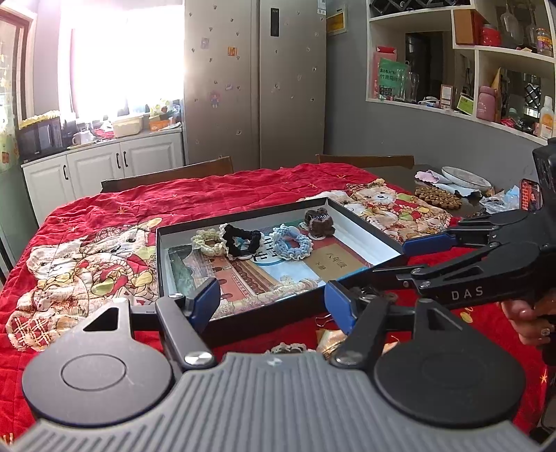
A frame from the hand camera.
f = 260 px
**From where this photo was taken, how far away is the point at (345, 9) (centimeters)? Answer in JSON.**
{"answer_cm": 121.6}

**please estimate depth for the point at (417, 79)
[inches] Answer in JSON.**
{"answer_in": 43.1}

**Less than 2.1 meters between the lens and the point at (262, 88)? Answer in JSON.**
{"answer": true}

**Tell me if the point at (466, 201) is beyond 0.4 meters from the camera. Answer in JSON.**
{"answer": true}

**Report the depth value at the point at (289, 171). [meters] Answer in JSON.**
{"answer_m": 0.743}

